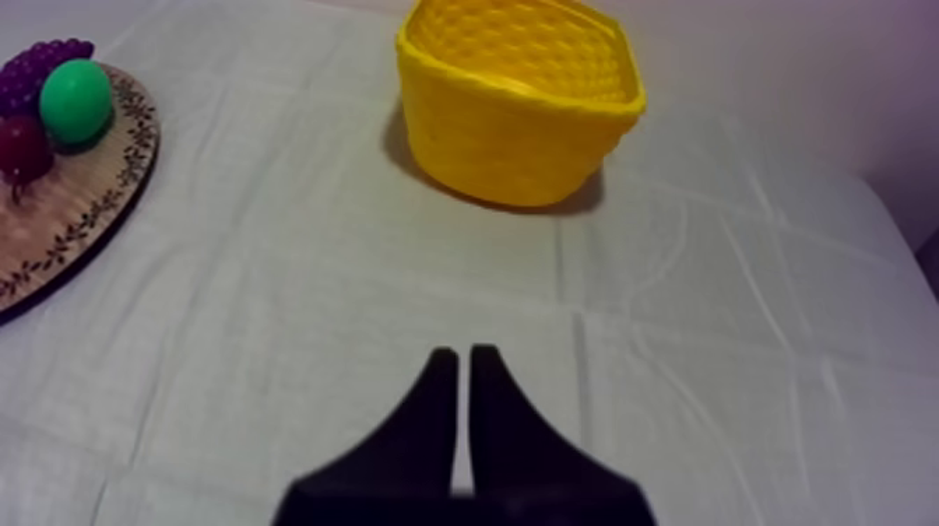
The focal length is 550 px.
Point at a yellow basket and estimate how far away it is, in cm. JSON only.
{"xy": [523, 94], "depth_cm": 31.7}
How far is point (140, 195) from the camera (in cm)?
32.4
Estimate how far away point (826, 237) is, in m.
0.525
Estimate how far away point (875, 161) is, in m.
0.666
